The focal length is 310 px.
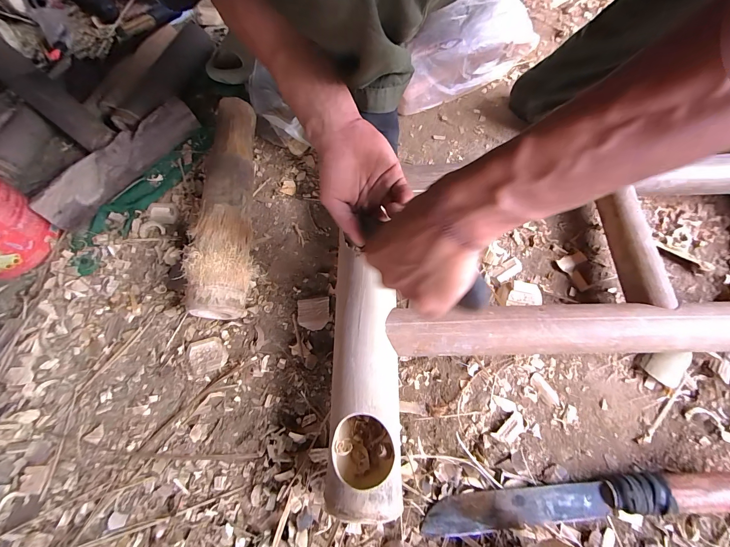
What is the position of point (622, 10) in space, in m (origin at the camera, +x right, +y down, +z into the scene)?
(0.313, -0.320, 0.377)

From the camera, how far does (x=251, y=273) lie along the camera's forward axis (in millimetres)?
443

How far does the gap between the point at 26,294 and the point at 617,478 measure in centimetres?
80.8

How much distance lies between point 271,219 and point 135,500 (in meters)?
0.405

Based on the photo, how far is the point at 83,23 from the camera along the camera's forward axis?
73.7 cm

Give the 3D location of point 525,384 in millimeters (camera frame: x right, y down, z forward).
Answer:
(208, 144, 402)

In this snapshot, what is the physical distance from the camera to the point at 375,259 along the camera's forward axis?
0.846 feet

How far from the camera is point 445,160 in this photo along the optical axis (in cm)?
53.9

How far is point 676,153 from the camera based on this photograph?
6.11 inches

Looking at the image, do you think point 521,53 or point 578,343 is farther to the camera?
point 521,53

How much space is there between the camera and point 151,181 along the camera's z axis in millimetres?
514

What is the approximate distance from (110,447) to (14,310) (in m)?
0.252

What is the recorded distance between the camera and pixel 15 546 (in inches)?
13.66

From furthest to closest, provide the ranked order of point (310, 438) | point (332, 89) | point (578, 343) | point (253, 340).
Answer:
point (253, 340), point (310, 438), point (578, 343), point (332, 89)

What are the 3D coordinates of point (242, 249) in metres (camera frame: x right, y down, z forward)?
(-0.171, -0.034, 0.431)

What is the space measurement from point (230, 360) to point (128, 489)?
18.2 cm

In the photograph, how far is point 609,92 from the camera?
0.161 meters

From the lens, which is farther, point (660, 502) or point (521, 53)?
point (521, 53)

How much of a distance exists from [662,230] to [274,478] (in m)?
0.647

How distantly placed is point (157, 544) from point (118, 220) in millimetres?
451

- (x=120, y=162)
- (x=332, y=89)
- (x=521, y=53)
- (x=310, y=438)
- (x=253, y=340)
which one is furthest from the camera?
(x=521, y=53)

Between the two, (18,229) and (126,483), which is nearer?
(126,483)

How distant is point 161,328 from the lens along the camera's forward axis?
1.460 feet
